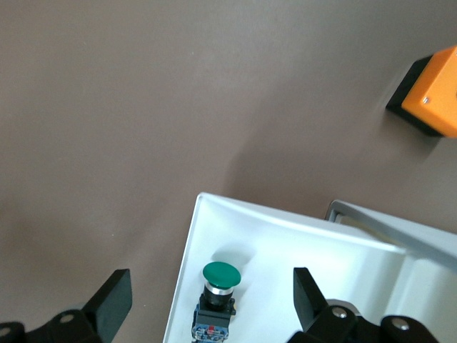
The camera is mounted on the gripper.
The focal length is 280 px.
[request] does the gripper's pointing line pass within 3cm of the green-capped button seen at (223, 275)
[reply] no
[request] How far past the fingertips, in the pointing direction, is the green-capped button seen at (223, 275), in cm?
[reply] 9.8cm
